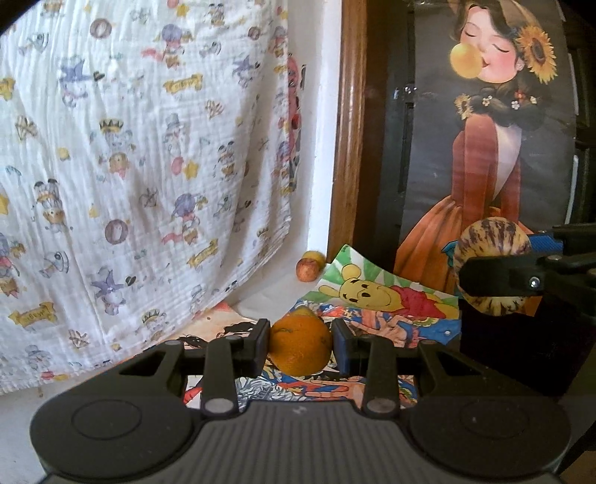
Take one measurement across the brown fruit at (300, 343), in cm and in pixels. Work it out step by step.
Actual span ≈ 3.3 cm
Edges: (296, 376), (304, 315)
Span in the image = √((304 - 296)² + (376 - 315)²) = 62 px
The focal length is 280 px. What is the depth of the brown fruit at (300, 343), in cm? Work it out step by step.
Depth = focal length · actual span / span in the image = 280 · 3.3 / 62 = 14.9 cm
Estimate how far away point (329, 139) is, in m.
0.730
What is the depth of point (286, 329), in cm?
14.4
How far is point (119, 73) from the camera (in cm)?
24.7
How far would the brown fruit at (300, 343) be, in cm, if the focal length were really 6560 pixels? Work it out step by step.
Depth = focal length · actual span / span in the image = 6560 · 3.3 / 62 = 349.2 cm
